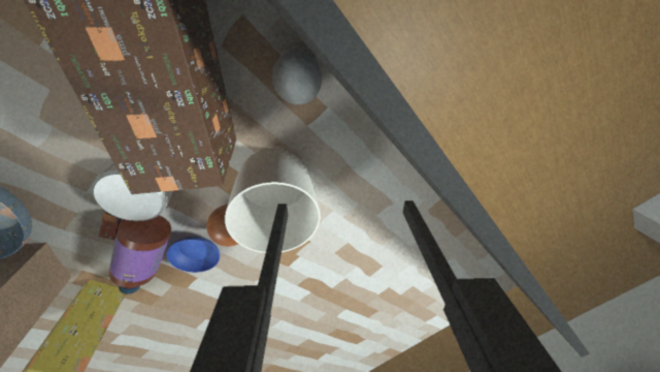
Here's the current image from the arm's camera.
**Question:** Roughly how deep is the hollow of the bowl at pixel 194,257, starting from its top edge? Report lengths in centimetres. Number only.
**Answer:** 2.0

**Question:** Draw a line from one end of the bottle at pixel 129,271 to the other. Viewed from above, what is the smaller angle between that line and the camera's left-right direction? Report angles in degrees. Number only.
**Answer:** 59

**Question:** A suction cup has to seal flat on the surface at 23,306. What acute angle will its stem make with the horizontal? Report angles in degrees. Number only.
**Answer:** 0

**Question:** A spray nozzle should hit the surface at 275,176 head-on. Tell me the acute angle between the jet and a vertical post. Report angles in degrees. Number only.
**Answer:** 89

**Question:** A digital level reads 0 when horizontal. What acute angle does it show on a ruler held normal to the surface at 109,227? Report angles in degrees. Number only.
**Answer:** 89

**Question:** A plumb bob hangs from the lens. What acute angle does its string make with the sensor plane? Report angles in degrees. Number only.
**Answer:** 54

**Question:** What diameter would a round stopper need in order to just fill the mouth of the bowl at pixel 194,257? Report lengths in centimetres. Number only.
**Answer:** 8.0

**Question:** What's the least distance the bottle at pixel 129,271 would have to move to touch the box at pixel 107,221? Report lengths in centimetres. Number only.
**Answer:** 1.4

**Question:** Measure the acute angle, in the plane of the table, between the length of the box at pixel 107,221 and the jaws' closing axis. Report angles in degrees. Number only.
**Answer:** 59

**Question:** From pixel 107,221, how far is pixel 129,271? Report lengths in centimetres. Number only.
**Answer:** 8.2

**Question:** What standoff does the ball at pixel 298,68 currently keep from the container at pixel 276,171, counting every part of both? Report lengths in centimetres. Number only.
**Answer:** 7.7

